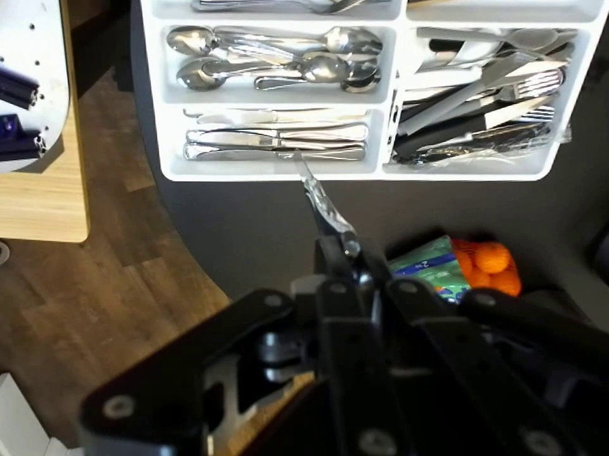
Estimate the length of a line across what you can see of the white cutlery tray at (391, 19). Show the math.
Actual span ≈ 50.0 cm
Edges: (151, 90), (580, 90)
Apparent span = 580 - 151 = 429 px
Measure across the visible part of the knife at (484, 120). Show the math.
Actual span ≈ 19.4 cm
Edges: (394, 149), (551, 99)
Apparent span = √((551 - 394)² + (149 - 99)²) = 165 px
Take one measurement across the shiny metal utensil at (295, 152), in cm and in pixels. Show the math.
Actual span ≈ 23.9 cm
Edges: (184, 152), (365, 152)
Apparent span = 365 - 184 = 181 px
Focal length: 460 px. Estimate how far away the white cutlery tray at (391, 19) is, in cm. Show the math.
Distance from the camera = focal length × actual span / apparent span = 460 × 50.0 / 429 = 53.6 cm
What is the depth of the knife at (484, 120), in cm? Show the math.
Distance from the camera = focal length × actual span / apparent span = 460 × 19.4 / 165 = 54.1 cm
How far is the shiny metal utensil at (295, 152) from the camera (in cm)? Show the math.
Distance from the camera = focal length × actual span / apparent span = 460 × 23.9 / 181 = 60.7 cm
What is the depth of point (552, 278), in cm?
76.0
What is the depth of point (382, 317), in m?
0.135
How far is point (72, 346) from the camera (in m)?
1.884
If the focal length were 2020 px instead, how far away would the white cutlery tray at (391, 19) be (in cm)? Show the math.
Distance from the camera = focal length × actual span / apparent span = 2020 × 50.0 / 429 = 235.4 cm
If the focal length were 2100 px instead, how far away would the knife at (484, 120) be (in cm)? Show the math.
Distance from the camera = focal length × actual span / apparent span = 2100 × 19.4 / 165 = 246.9 cm
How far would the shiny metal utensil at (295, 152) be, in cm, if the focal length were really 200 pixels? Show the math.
Distance from the camera = focal length × actual span / apparent span = 200 × 23.9 / 181 = 26.4 cm
